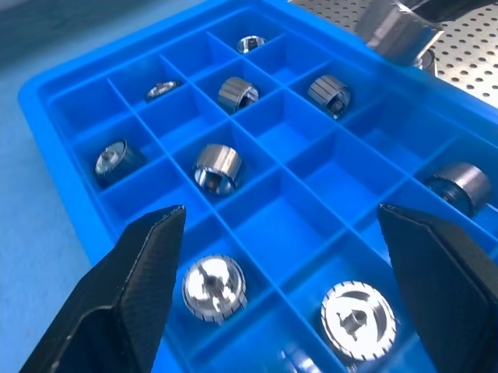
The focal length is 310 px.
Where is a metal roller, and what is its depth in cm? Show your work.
Position in the image: (327, 91)
Edge pixels: (316, 79), (345, 109)
Apparent size = √((345 − 316)² + (109 − 79)²) = 42 px
Physical size ≈ 3.3 cm
Depth = focal length × physical size ÷ apparent size = 310 × 3.3 ÷ 42 = 24.4 cm
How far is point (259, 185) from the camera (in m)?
0.194
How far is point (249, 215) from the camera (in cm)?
20.8
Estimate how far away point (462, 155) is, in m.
0.197
